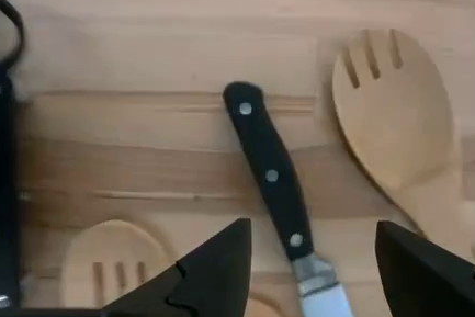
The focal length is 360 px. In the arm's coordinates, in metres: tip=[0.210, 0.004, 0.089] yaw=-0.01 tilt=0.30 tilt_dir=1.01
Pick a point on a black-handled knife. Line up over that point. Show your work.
Black-handled knife: at (283, 223)
Spot straight below the gripper: (274, 196)
Error right in the picture ≈ 0.006 m
Error up in the picture ≈ -0.016 m
Picture right, in the arm's axes = (cos(yaw), sin(yaw)) = (cos(-0.01), sin(-0.01)) = (1.000, -0.010)
Picture up, in the arm's axes = (-sin(yaw), cos(yaw)) = (0.010, 1.000)
Move = error right × picture right + error up × picture up = 0.006 × (1.000, -0.010) + (-0.016) × (0.010, 1.000) = (0.006, -0.016) m
Target = tip + move = (0.210, 0.004) + (0.006, -0.016) = (0.216, -0.012) m
Distance to move = √(0.006² + (-0.016)²) = 0.017 m
Lined up before moving (within 0.02 m)? 0.017 < 0.02, so yes
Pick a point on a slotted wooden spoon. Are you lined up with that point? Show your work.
Slotted wooden spoon: at (393, 124)
Spot straight below the gripper: (274, 196)
Error right in the picture ≈ 0.072 m
Error up in the picture ≈ 0.040 m
Picture right, in the arm's axes = (cos(yaw), sin(yaw)) = (cos(-0.01), sin(-0.01)) = (1.000, -0.010)
Picture up, in the arm's axes = (-sin(yaw), cos(yaw)) = (0.010, 1.000)
Move = error right × picture right + error up × picture up = 0.072 × (1.000, -0.010) + 0.040 × (0.010, 1.000) = (0.072, 0.039) m
Target = tip + move = (0.210, 0.004) + (0.072, 0.039) = (0.282, 0.043) m
Distance to move = √(0.072² + 0.039²) = 0.082 m
Lined up (within 0.02 m)? 0.082 ≥ 0.02, so no
